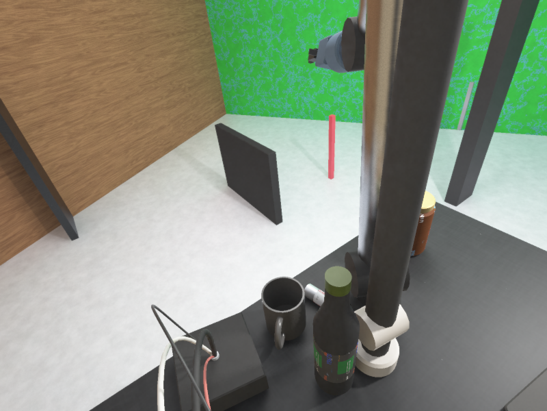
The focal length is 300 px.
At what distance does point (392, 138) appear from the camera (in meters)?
0.268

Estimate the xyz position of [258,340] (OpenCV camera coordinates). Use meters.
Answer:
(-0.027, 0.238, 0.535)

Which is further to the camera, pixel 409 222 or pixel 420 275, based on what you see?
pixel 420 275

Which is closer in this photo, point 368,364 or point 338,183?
point 368,364

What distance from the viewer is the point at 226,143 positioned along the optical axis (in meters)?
2.188

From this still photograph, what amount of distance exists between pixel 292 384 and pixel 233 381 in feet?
0.313

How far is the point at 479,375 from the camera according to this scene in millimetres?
457

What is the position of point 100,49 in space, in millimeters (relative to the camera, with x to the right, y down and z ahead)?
(-1348, -1210, 2360)

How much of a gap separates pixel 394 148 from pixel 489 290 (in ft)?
1.557

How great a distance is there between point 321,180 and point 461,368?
206.4cm

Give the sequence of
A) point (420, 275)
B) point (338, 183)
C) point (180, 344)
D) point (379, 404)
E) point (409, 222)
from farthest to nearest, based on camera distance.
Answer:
point (338, 183) → point (420, 275) → point (180, 344) → point (379, 404) → point (409, 222)

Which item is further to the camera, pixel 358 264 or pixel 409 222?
pixel 358 264

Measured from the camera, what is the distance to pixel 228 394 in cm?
43.2

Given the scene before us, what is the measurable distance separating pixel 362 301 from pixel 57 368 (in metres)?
1.553

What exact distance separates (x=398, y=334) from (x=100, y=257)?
2.039 metres

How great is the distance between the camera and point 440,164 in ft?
8.220

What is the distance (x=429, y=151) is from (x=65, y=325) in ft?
6.282

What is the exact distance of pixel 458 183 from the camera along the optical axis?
77.26 inches

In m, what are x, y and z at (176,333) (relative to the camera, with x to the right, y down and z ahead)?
(-0.475, 0.625, 1.479)

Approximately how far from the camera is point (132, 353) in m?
1.417

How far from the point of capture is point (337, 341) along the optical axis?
14.61 inches

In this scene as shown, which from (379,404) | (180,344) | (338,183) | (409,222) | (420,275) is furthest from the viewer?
(338,183)

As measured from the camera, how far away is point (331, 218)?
207.7 centimetres
